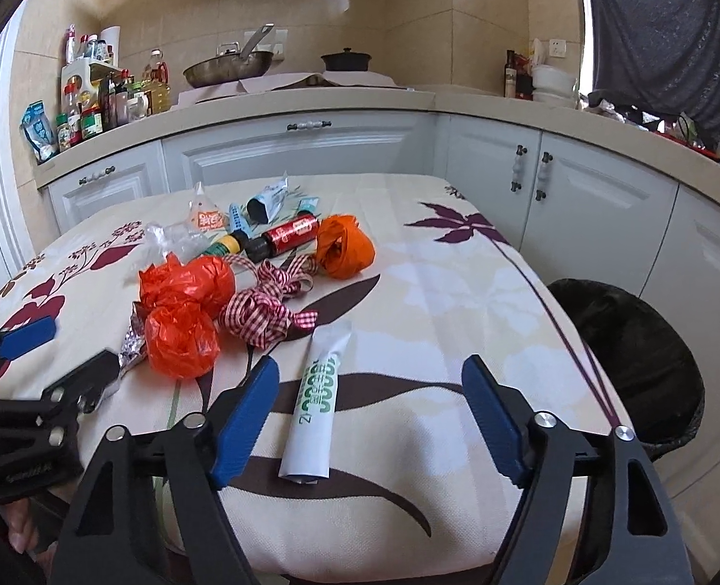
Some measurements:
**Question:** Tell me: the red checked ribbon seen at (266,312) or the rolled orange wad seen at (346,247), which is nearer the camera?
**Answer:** The red checked ribbon, it seems.

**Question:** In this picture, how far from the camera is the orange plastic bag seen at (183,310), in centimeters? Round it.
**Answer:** Its depth is about 14cm.

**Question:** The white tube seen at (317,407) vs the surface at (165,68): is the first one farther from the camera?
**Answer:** No

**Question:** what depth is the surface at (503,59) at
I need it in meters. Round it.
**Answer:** Looks like 0.81m.

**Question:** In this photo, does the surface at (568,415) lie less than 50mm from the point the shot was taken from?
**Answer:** No

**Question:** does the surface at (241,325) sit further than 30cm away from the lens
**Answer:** No

